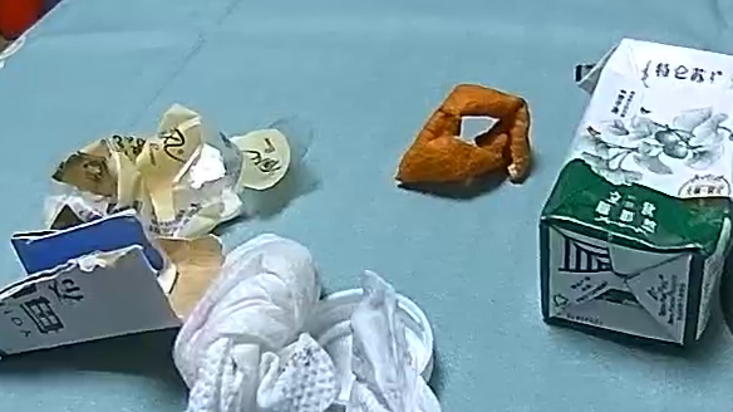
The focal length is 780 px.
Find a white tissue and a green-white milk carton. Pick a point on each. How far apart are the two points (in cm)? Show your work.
White tissue: at (246, 353), depth ≈ 18.0 cm
Green-white milk carton: at (636, 211), depth ≈ 19.9 cm
Offset in the image plane ≈ 10.4 cm
Depth offset = 19.9 - 18.0 = 1.9 cm
Straight-line distance = √(offset in the image plane² + depth offset²) = √(10.4² + 1.9²) = 10.6 cm
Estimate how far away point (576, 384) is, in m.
0.210
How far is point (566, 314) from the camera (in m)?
0.219
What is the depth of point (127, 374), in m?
0.220
